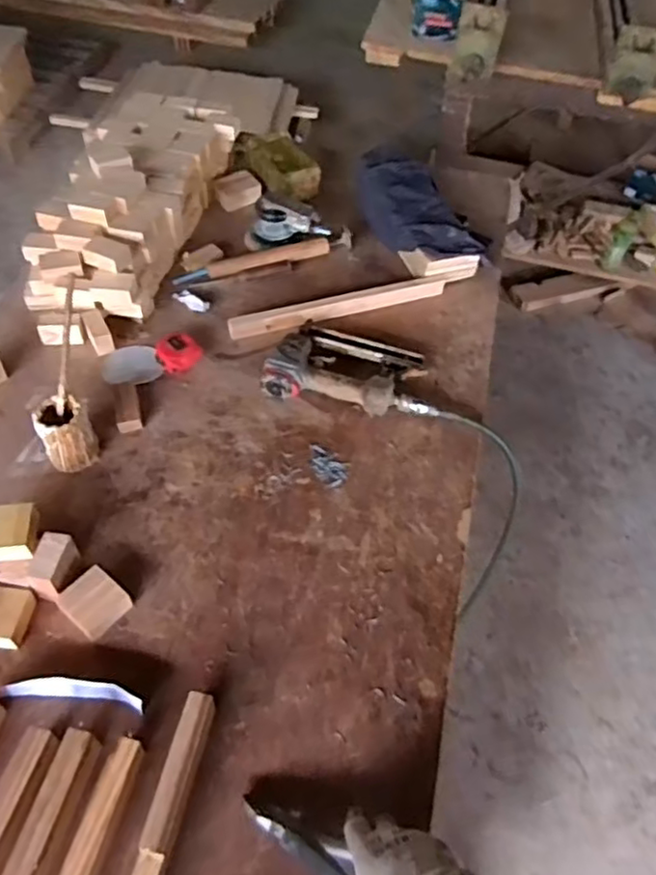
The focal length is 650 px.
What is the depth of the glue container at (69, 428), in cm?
89.0
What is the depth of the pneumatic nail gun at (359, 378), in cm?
101.3
